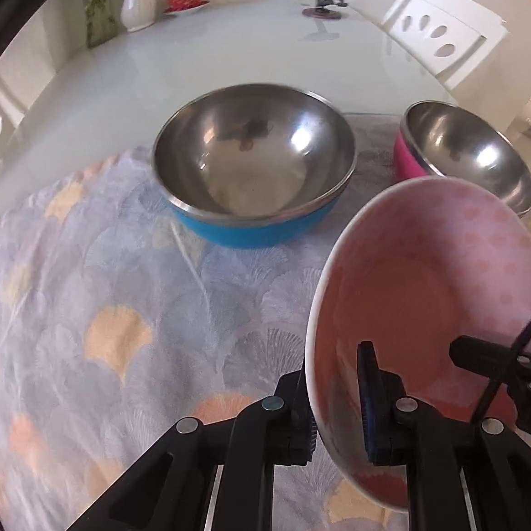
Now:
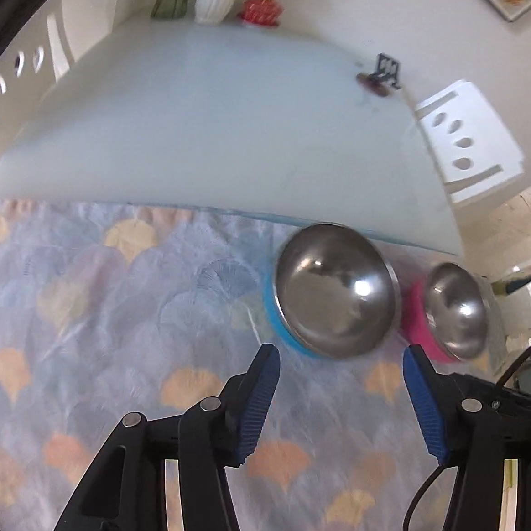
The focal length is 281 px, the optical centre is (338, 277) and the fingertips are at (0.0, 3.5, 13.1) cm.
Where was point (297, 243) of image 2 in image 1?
[176, 127]
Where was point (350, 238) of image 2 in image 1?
[259, 92]
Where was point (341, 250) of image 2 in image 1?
[256, 109]
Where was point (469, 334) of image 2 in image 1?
[502, 188]
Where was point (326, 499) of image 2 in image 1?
[324, 487]
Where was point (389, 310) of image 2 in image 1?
[339, 143]
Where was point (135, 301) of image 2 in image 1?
[64, 256]
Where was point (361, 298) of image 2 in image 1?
[303, 153]
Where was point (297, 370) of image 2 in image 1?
[242, 283]
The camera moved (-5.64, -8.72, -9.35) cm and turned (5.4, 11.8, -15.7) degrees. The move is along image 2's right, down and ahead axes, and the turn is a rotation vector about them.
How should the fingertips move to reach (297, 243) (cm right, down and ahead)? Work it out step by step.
In image 1: (176, 127)
Lens distortion: too large to triangulate
Estimated depth ≈ 22.3 cm
Right of the camera = (x − centre x) × depth / focal length = (297 − 338) × 22.3 / 281 = -3.3 cm
Down from the camera = (y − centre y) × depth / focal length = (243 − 277) × 22.3 / 281 = -2.7 cm
From the fingertips = (right, down, depth) − fingertips = (-3.3, -2.7, 22.3) − (0.0, 3.5, 13.1) = (-3.3, -6.2, 9.2) cm
Between the fingers? no
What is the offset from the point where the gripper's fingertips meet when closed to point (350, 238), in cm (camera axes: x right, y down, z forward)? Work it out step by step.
In image 1: (259, 92)
Lens distortion: too large to triangulate
Estimated depth ≈ 25.2 cm
Right of the camera = (x − centre x) × depth / focal length = (350 − 338) × 25.2 / 281 = 1.1 cm
Down from the camera = (y − centre y) × depth / focal length = (238 − 277) × 25.2 / 281 = -3.5 cm
From the fingertips = (right, down, depth) − fingertips = (1.1, -3.5, 25.2) − (0.0, 3.5, 13.1) = (1.1, -7.0, 12.1) cm
Between the fingers? no
